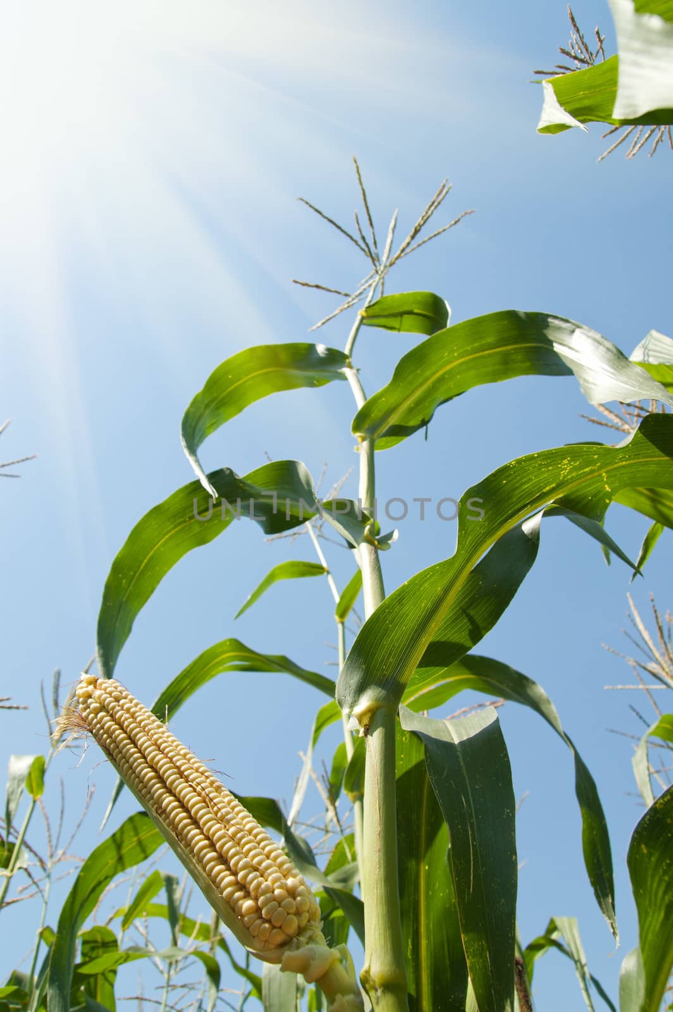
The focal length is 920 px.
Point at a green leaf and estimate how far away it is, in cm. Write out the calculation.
Position in the image: (530, 696)
Endpoints: (439, 642), (615, 937)
Size in pixels = sqrt((615 - 439)^2 + (937 - 642)^2) = 344 px
Real size ≈ 36.0 cm
Depth = focal length * real size / size in pixels = 920 * 36.0 / 344 = 96.3 cm
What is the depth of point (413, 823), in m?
0.885
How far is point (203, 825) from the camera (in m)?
0.673
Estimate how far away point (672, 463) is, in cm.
86.9
